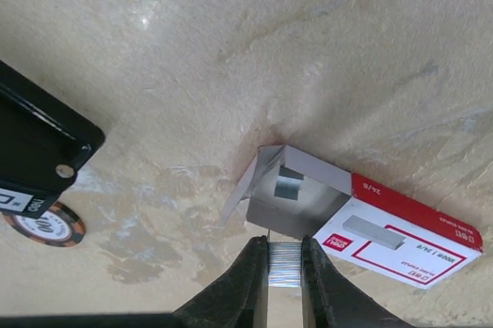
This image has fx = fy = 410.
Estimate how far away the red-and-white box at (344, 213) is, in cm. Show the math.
Actual size ≈ 10.6 cm
Edges: (241, 178), (474, 259)
Size in the image = √((474 − 241)² + (259 − 178)²) = 247 px
Depth = focal length × actual size ÷ size in the image = 410 × 10.6 ÷ 247 = 17.6 cm
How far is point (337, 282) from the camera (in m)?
0.10
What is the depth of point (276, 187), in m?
0.17
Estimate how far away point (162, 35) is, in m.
0.13
